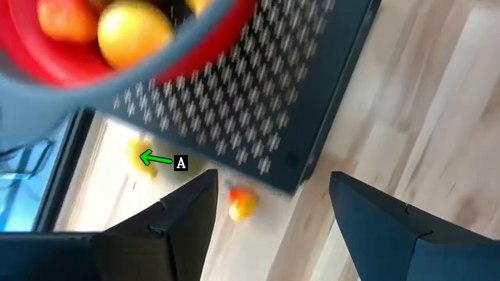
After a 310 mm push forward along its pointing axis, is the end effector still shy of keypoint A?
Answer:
No.
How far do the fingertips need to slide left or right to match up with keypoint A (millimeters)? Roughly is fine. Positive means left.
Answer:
145
